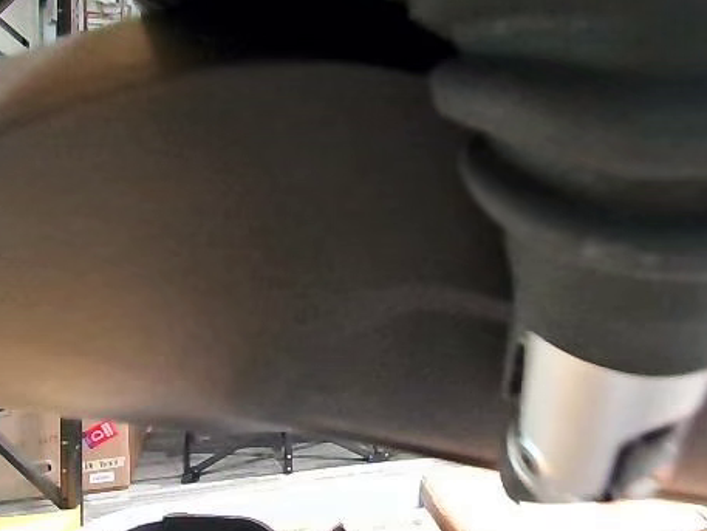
Is the surface at (440,386) further away from the camera than the surface at (563,76)?
(A) No
(B) Yes
B
Is the surface at (652,226) further away from the camera than the surface at (79,282)?
(A) No
(B) Yes
A
Is the surface at (164,333) in excess of 8.7 in from the lens?
(A) Yes
(B) No
B
Is the camera more than 6 in away from the surface at (8,208)?
(A) Yes
(B) No
B
